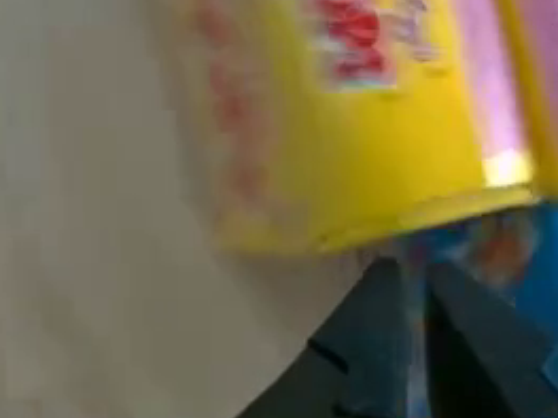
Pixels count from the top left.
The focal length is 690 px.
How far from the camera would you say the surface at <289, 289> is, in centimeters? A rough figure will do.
23
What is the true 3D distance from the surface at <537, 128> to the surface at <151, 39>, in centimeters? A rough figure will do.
14
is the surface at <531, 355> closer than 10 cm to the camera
Yes.
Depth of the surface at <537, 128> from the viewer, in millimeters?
116
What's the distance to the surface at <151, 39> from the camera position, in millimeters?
224
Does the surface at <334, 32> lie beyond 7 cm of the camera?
Yes.
